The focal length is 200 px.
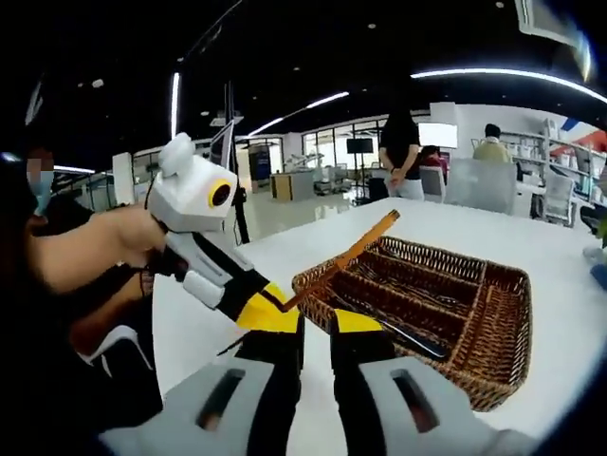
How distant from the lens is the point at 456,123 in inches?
130.97

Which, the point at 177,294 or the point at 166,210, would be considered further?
the point at 177,294

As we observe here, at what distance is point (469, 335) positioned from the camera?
0.572ft

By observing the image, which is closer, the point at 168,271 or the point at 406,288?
the point at 168,271

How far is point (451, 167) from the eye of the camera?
95.8 centimetres

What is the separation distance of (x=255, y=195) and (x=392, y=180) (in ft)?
15.14

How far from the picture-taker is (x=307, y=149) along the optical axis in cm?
584.6

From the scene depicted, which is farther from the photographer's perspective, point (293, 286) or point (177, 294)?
point (177, 294)

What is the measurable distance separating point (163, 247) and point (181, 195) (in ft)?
0.16

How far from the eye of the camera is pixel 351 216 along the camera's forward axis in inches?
32.18

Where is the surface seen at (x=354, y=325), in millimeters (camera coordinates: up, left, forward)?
(-49, -19, 85)

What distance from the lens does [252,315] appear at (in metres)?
0.14

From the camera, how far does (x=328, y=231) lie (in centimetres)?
66.2

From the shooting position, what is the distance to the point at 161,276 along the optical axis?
410mm

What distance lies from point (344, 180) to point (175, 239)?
5522 mm

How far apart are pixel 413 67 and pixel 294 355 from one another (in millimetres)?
4201

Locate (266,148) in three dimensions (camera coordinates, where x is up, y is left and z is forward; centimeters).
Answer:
(216.0, 144.3, 559.9)

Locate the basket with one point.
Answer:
(474, 370)
